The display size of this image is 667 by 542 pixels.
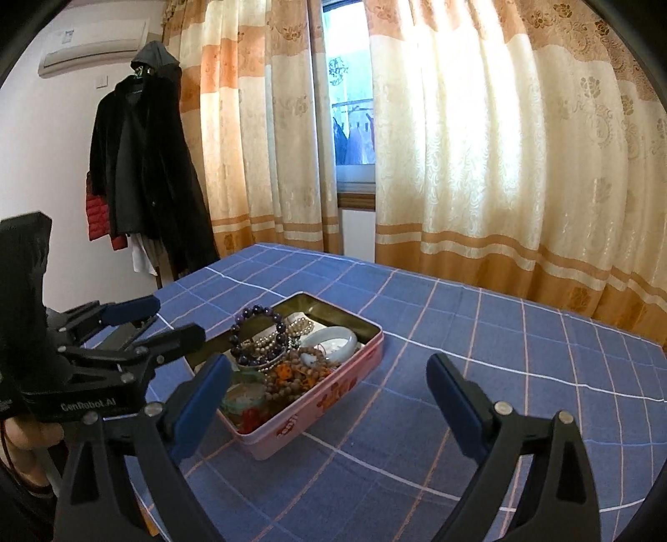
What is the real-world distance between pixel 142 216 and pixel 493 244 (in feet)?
4.32

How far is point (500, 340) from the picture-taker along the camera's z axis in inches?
11.85

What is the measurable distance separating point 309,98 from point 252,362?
835 millimetres

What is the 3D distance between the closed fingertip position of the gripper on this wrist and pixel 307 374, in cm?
12.9

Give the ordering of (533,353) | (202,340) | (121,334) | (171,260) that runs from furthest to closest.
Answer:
(171,260), (121,334), (533,353), (202,340)

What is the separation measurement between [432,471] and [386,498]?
4.8 centimetres

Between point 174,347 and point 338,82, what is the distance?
1175 millimetres

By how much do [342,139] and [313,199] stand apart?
2.776 ft

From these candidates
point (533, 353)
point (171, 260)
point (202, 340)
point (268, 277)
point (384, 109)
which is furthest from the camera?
point (171, 260)

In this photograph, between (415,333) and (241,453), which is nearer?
(241,453)

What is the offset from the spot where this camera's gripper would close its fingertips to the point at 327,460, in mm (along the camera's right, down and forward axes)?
(1, 122, 61)

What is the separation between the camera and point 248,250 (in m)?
0.69

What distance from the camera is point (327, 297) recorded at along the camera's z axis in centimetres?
44.3

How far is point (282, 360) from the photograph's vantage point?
287 mm

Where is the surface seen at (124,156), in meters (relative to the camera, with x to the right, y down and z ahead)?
(-0.817, -0.522, 0.698)

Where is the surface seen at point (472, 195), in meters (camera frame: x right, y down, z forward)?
(0.419, -0.255, 0.610)

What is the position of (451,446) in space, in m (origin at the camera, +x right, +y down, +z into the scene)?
(0.119, 0.154, 0.185)

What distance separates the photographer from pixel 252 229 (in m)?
1.12

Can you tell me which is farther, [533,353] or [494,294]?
[494,294]

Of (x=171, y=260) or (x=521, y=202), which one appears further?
(x=171, y=260)

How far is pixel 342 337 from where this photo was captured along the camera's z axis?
33.8cm

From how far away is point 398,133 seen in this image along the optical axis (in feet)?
2.17

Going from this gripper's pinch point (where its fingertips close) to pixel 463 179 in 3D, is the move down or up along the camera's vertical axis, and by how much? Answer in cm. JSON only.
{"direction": "up", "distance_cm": 33.7}

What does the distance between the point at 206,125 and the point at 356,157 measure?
882 millimetres

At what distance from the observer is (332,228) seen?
38.13 inches

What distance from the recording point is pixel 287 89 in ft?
2.29

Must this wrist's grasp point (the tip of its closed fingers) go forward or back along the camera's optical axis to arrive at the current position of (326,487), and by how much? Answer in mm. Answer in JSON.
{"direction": "forward", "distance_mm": 36}
